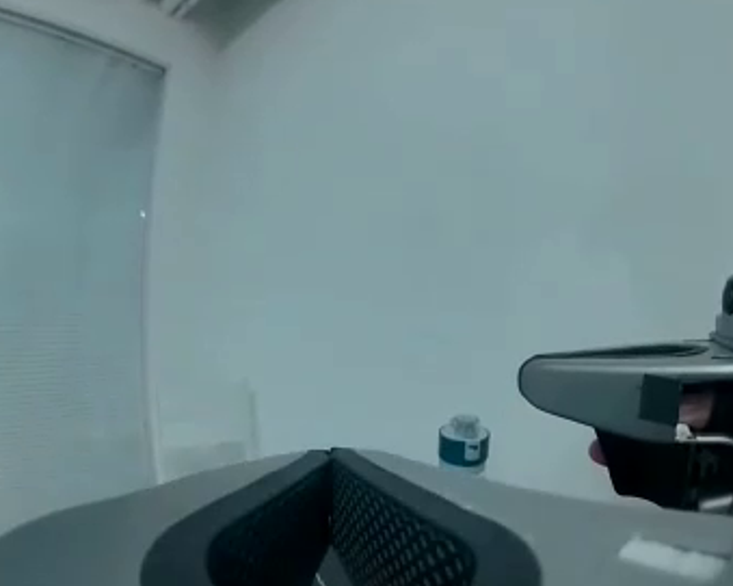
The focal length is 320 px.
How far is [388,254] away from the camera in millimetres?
932

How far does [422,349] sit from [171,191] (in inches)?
52.97

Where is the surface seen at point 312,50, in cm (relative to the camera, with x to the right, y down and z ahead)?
(-20.3, -99.5, 113.3)

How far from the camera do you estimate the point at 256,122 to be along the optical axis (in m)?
1.290

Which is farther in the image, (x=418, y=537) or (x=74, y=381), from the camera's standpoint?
(x=74, y=381)

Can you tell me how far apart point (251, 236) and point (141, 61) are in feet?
3.691

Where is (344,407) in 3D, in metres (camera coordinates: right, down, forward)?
(-0.064, 0.360, 0.992)

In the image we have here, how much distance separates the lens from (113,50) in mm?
1056

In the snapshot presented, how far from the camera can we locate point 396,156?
36.31 inches

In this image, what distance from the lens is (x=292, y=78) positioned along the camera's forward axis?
118.4 cm

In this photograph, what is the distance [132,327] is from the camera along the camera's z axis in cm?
120.9

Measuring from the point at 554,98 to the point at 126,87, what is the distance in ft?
5.703

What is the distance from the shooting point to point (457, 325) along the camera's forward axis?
0.815m

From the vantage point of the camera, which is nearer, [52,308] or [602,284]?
[602,284]

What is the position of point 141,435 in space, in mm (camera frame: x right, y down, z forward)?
(-981, 648, 1189)

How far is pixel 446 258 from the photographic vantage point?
837 millimetres

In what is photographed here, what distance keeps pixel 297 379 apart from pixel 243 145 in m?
1.051

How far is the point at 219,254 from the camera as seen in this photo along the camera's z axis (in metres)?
1.374

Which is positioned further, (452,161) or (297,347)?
(297,347)

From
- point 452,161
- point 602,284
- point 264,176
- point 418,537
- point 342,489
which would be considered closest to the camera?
point 418,537

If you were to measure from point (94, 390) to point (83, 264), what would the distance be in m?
0.522

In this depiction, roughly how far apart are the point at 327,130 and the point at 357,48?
33.4 cm

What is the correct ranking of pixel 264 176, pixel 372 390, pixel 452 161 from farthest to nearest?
1. pixel 264 176
2. pixel 372 390
3. pixel 452 161
